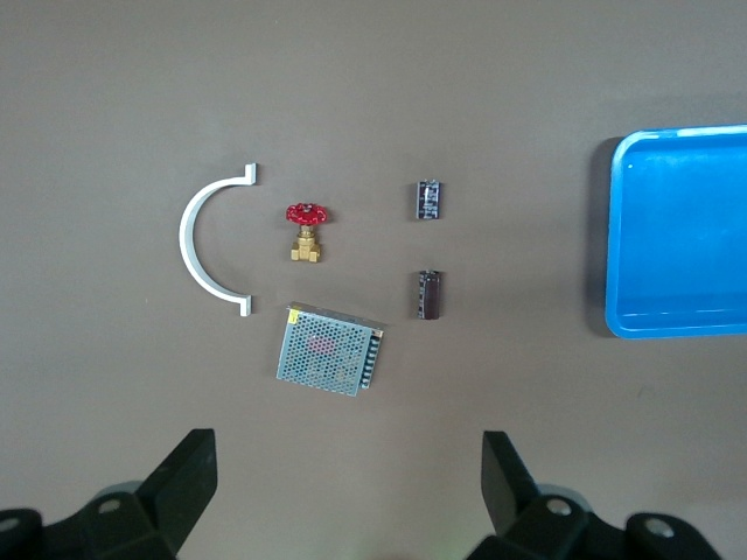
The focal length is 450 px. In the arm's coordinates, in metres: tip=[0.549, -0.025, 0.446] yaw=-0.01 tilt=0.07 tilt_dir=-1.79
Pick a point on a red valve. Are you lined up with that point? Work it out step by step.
Red valve: pixel (307, 215)
Where the gripper would land: (374, 279)
Gap right in the picture ≈ -0.080 m
Gap up in the picture ≈ 0.087 m
Picture right, in the arm's axes = (cos(yaw), sin(yaw)) = (cos(-0.01), sin(-0.01)) = (1.000, -0.010)
Picture up, in the arm's axes = (-sin(yaw), cos(yaw)) = (0.010, 1.000)
Move = gap right × picture right + gap up × picture up = -0.080 × (1.000, -0.010) + 0.087 × (0.010, 1.000) = (-0.079, 0.088) m
Goal = tip + move = (0.549, -0.025) + (-0.079, 0.088) = (0.470, 0.063) m
Length of the move = √((-0.079)² + 0.088²) = 0.118 m
Lined up (within 0.02 m)? 0.118 ≥ 0.02, so no
